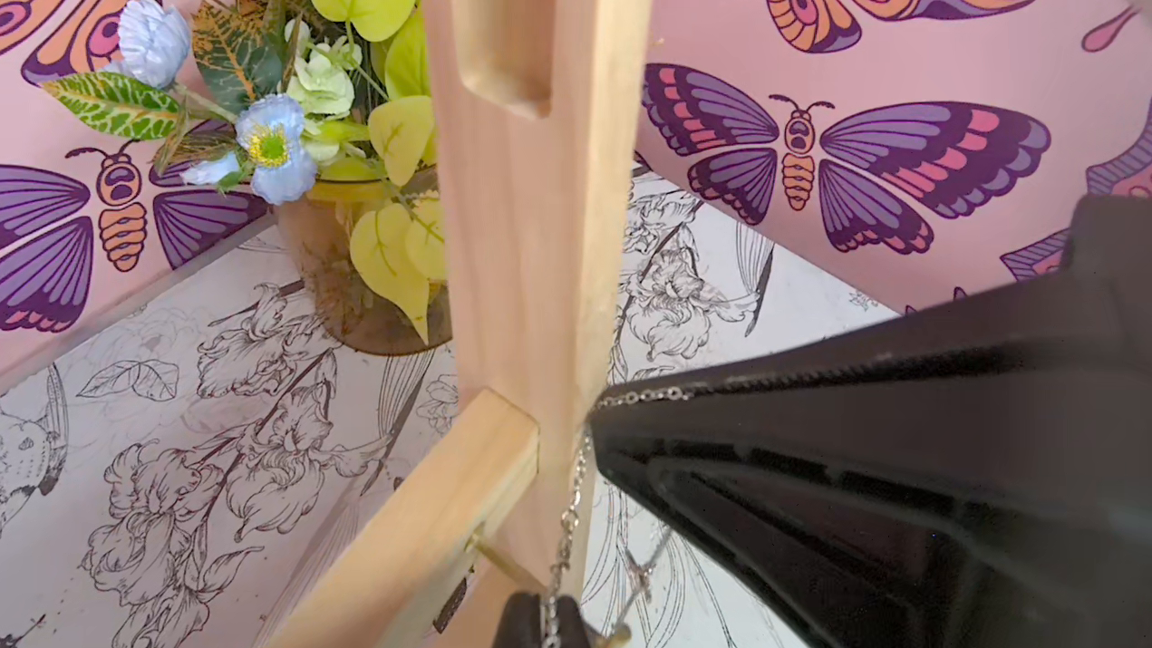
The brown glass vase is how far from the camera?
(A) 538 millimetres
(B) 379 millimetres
(B)

